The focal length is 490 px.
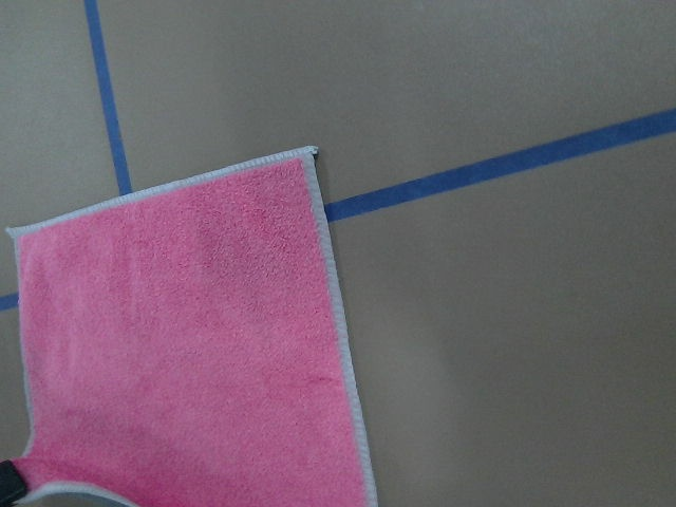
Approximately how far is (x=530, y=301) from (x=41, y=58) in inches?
14.00

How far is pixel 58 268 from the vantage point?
33.5cm

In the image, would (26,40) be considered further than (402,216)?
Yes

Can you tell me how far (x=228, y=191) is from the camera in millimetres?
289

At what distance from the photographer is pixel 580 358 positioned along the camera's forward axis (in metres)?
0.23

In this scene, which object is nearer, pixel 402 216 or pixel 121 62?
pixel 402 216

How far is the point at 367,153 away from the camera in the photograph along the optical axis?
0.860 feet

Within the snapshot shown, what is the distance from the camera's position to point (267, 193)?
0.921ft

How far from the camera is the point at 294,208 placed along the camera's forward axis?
10.82 inches

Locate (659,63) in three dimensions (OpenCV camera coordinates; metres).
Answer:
(0.143, -0.084, 0.216)

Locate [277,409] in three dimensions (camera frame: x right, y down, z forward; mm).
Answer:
(-34, 88, 277)

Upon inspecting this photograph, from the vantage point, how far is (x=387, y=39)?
258mm

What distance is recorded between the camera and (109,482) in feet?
1.03

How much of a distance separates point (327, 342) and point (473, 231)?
9.8cm

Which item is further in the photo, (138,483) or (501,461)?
(138,483)

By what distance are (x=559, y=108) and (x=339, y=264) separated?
0.436 ft

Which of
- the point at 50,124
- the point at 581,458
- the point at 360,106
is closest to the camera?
the point at 581,458

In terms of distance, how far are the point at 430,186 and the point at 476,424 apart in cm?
12.2

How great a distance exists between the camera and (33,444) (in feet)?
1.13

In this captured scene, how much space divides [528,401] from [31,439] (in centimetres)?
33.3

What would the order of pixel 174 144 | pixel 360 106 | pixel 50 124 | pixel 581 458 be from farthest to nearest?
pixel 50 124, pixel 174 144, pixel 360 106, pixel 581 458

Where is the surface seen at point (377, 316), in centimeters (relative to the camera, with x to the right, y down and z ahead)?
(2.2, 3.4, 26.1)

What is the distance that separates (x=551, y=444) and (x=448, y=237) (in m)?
0.11
